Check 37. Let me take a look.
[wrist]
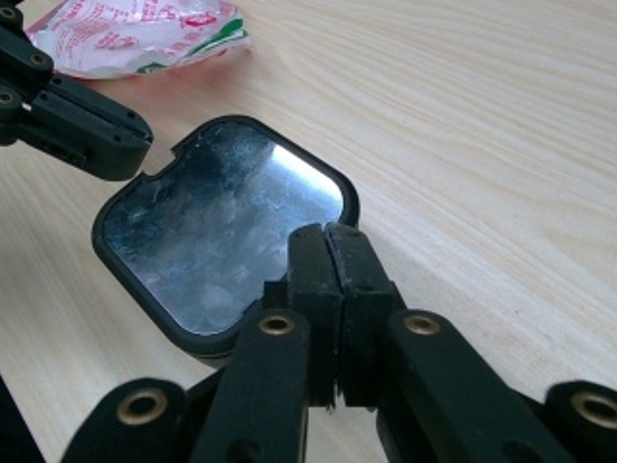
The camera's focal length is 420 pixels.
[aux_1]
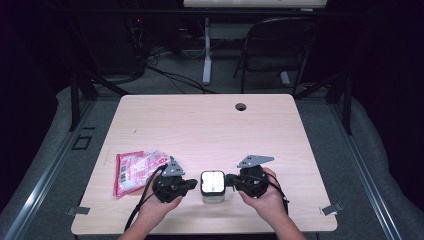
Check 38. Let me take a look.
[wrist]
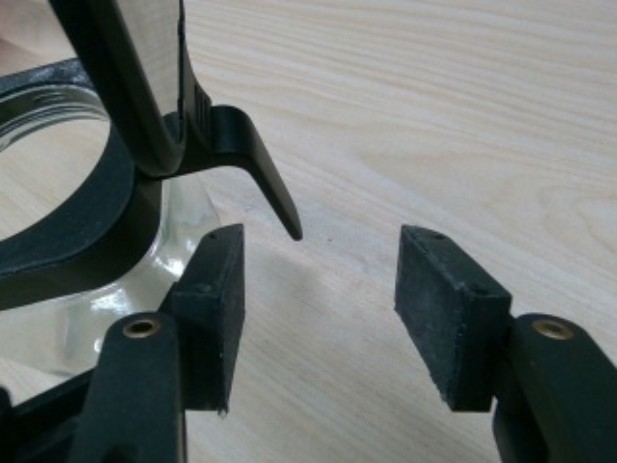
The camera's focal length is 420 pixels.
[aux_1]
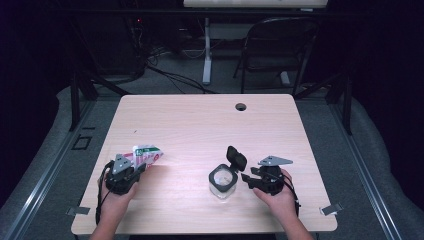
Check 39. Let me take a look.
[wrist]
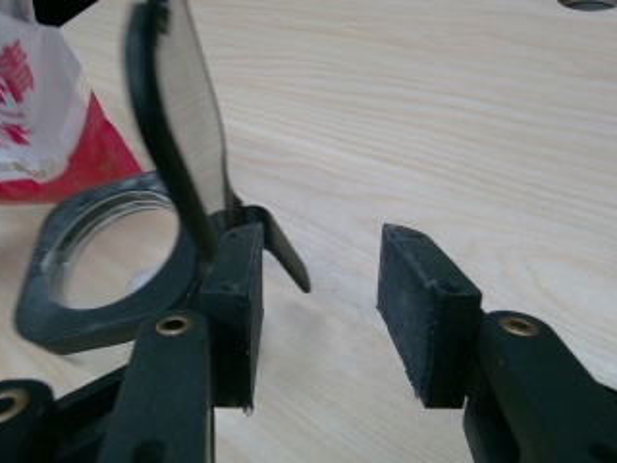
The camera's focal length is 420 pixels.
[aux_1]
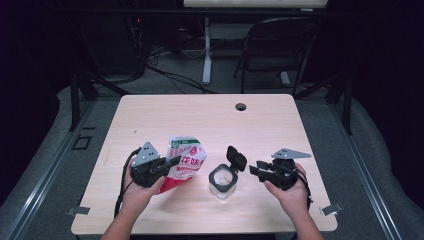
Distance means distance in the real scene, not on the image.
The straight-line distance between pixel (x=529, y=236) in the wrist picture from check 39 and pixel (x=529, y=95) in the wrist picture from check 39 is 11.6 centimeters.
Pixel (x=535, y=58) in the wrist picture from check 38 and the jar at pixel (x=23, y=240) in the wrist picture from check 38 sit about 23.5 centimeters from each other.
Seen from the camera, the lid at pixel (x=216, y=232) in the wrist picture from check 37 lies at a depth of 13.0 centimeters.
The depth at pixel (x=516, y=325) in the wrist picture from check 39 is 7.5 centimeters.
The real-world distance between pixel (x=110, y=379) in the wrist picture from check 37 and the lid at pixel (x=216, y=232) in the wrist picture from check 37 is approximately 12.2 centimeters.
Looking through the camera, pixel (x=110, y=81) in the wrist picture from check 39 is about 40.5 centimeters away.
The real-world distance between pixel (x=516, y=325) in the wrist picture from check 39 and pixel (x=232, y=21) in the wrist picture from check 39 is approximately 43.6 centimeters.
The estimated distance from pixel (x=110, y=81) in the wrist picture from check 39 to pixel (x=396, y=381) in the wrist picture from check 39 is 38.5 centimeters.
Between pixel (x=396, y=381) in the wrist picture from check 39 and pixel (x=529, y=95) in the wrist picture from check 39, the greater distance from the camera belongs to pixel (x=529, y=95) in the wrist picture from check 39.
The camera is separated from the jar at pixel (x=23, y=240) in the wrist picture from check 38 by 8.6 centimeters.
